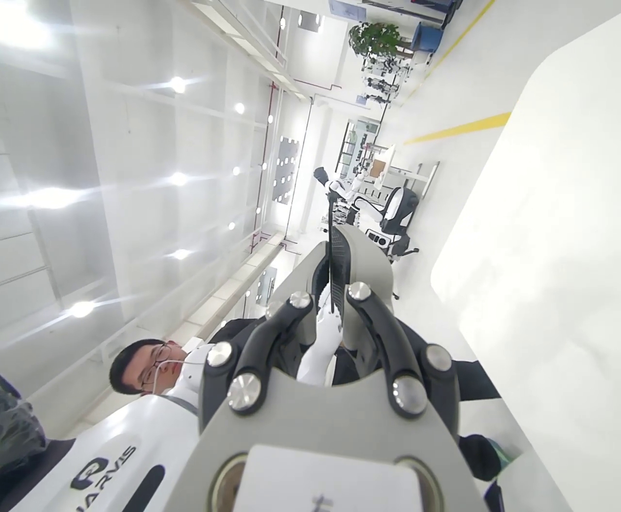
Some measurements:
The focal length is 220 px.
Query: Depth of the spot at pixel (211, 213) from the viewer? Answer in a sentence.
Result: The depth is 17.1 feet.
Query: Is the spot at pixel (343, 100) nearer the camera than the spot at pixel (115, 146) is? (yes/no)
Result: no
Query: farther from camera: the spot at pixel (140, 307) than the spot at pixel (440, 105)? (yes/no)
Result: yes
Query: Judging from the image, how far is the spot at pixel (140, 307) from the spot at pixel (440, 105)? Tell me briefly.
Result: Approximately 20.3 feet.
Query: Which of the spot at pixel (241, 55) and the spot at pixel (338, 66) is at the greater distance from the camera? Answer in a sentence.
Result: The spot at pixel (338, 66) sits farther back.
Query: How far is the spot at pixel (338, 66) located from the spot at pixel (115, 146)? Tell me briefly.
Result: Somewhere around 18.8 feet.
